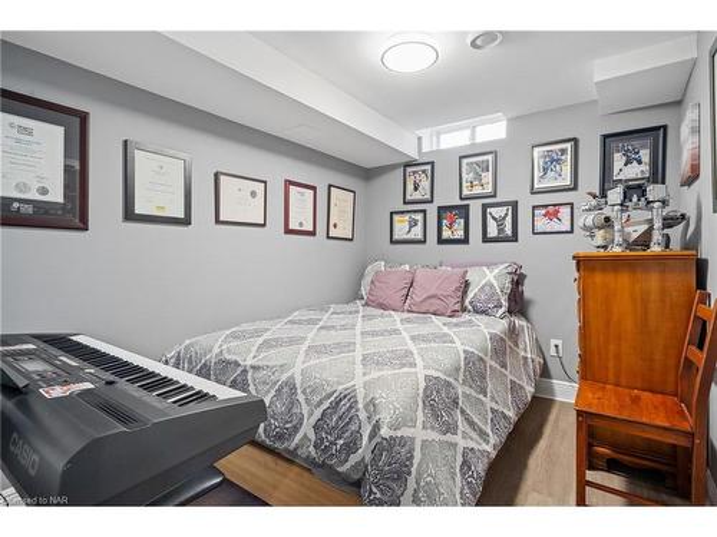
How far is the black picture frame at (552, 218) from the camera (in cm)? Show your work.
Edges: (531, 218), (574, 218)
Physical span ~ 33.7 cm
Span in pixels = 574 - 531 = 43 px
Focal length ~ 350 px
Distance = focal length * physical span / span in pixels = 350 * 33.7 / 43 = 274.3 cm
